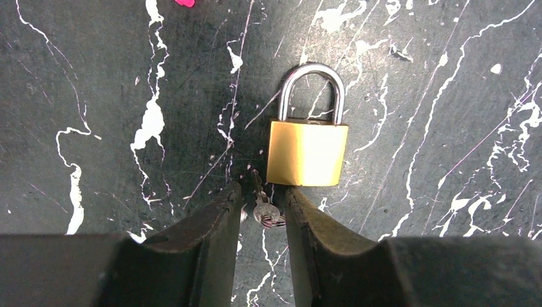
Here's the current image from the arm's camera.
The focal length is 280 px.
If the picture were flipped upside down, would the brass padlock be above the steel shackle?
(A) no (B) yes
Answer: B
Reading the image from its top edge downward, does the steel shackle come before the brass padlock?
(A) yes (B) no
Answer: A
